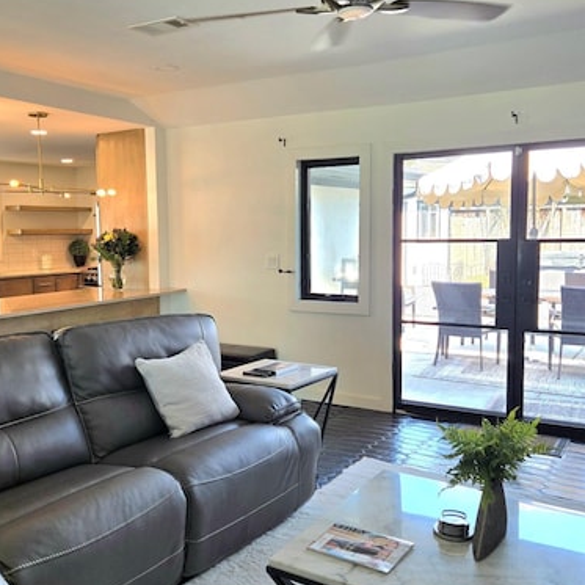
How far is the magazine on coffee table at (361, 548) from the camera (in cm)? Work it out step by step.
Edge pixels: (321, 533), (402, 560)
Actual span ≈ 26.4 cm
Span in pixels = √((402 - 321)² + (560 - 533)²) = 85 px
Focal length ≈ 610 px
Distance = focal length × actual span / span in pixels = 610 × 26.4 / 85 = 189.5 cm
